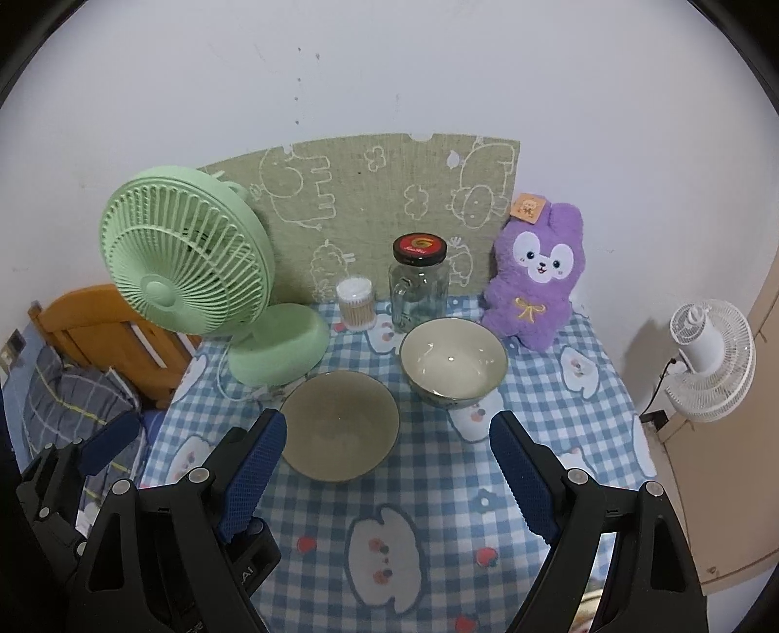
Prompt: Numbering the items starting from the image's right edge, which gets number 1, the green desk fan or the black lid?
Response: the black lid

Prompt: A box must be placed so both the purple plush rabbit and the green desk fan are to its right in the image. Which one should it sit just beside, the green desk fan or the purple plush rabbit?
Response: the green desk fan

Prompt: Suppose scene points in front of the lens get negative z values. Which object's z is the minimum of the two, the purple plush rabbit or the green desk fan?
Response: the purple plush rabbit

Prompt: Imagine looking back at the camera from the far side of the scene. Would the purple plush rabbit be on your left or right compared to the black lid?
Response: left

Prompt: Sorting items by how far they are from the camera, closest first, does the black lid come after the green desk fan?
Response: yes

